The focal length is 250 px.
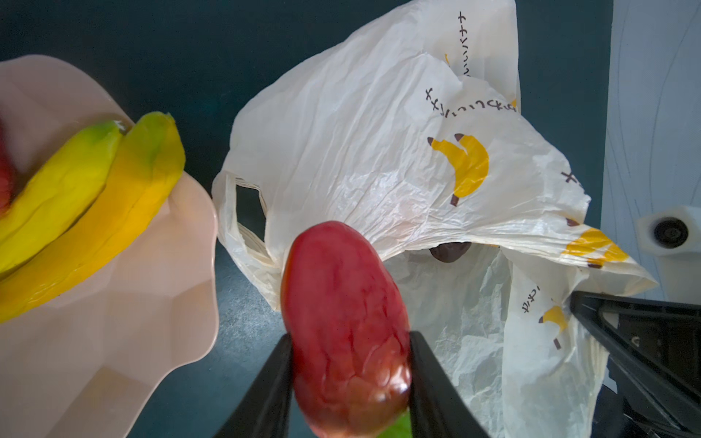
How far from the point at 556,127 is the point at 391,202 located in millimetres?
402

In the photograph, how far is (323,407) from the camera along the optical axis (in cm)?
7.5

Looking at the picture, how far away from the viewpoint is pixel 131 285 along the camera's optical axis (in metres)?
0.204

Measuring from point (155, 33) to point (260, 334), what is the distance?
269 millimetres

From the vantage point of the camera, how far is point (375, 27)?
6.11 inches

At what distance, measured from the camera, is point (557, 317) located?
0.551ft

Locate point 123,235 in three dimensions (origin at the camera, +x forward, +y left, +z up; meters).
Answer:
(0.174, 0.160, -0.014)

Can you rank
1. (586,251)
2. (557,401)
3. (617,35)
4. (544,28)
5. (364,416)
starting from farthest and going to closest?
(617,35)
(544,28)
(557,401)
(586,251)
(364,416)

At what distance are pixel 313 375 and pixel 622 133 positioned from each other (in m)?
0.676

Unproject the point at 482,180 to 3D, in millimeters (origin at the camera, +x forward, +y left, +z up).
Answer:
(154, -85, 20)

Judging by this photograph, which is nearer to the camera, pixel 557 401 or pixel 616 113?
pixel 557 401

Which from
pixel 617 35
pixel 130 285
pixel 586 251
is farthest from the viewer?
pixel 617 35

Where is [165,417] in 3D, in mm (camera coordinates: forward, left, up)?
(240, 179, -186)

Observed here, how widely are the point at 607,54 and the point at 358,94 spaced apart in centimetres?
53.0

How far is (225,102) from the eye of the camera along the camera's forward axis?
217 millimetres

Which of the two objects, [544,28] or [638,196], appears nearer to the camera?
[544,28]

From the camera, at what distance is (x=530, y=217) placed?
144 mm

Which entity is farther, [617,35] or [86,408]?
[617,35]

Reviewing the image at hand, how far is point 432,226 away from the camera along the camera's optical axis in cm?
15.8

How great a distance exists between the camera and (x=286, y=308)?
0.306 ft

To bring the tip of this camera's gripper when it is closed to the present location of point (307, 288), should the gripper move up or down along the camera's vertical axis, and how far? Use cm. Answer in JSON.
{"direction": "up", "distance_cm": 2.5}

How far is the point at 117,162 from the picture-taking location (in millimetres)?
149

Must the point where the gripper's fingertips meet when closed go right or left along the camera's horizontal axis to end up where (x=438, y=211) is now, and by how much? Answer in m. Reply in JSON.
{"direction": "right", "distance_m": 0.058}

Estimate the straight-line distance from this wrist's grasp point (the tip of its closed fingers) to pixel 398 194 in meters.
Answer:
0.094

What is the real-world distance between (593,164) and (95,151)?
2.188 feet

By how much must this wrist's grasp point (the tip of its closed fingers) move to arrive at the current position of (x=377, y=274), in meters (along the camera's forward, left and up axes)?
(0.000, -0.012, 0.029)

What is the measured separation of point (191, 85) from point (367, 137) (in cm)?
16.4
